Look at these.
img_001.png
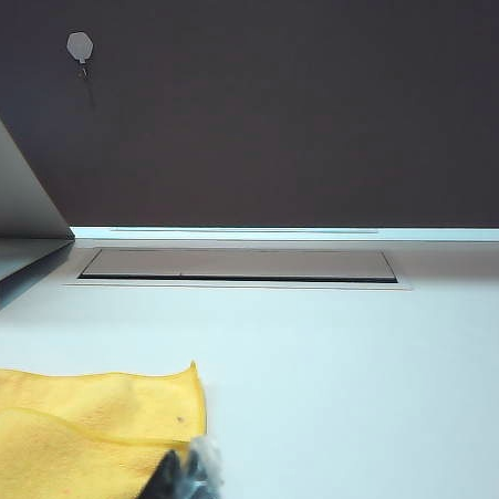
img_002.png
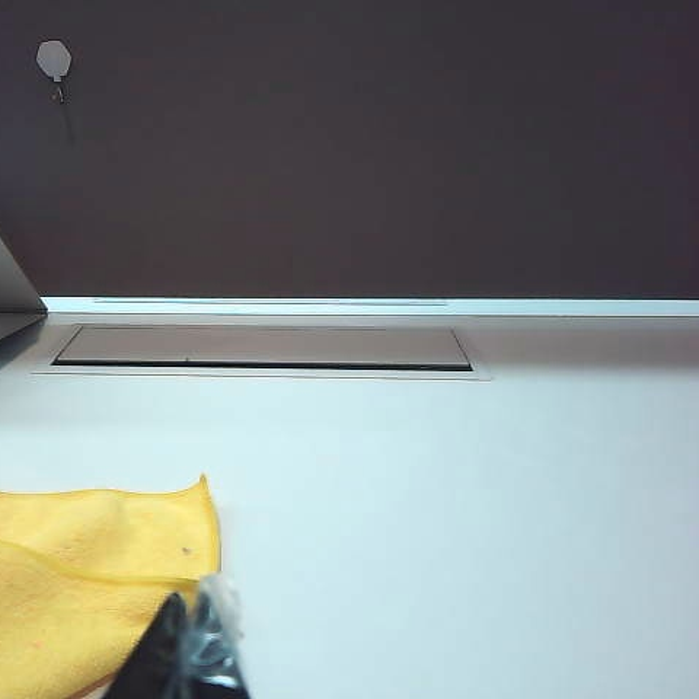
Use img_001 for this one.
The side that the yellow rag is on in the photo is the left.
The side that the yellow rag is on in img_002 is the left.
